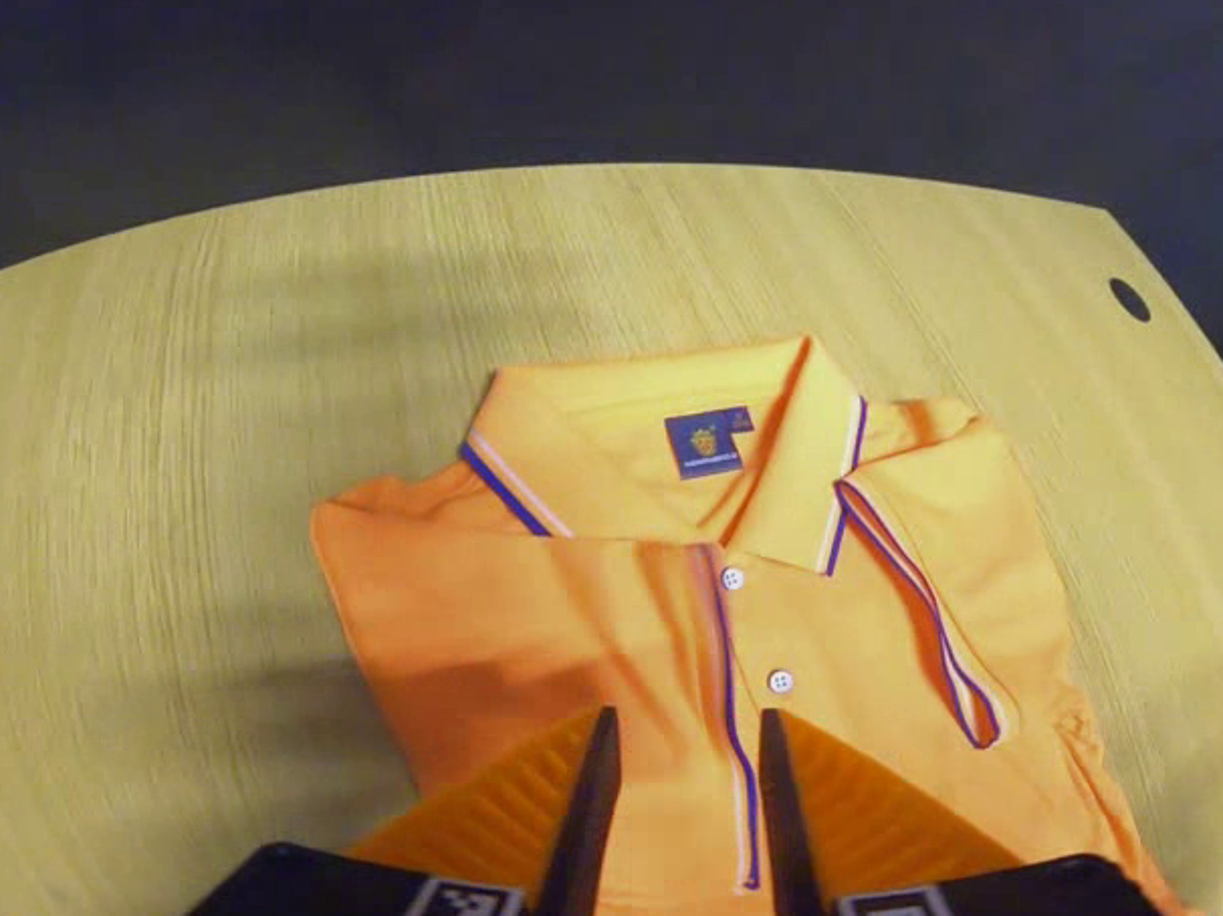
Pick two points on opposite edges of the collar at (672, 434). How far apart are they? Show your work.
Actual size ≈ 16.2 cm
Endpoints: (478, 408), (856, 459)
Size in pixels = sqrt((856 - 478)^2 + (459 - 408)^2) = 381 px
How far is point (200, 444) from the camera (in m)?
0.21
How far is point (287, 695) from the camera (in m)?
0.18
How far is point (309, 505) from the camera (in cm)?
21.6
